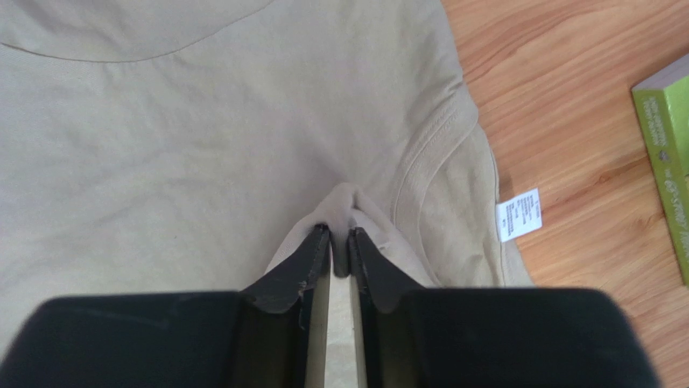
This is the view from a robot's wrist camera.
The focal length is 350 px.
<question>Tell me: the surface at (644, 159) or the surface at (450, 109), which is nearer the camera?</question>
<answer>surface at (450, 109)</answer>
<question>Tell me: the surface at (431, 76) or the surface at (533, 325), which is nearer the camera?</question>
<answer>surface at (533, 325)</answer>
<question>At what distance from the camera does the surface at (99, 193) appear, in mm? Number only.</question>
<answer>213</answer>
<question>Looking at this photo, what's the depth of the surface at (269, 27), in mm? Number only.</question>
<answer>205</answer>
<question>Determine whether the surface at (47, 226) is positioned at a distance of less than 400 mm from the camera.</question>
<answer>Yes</answer>
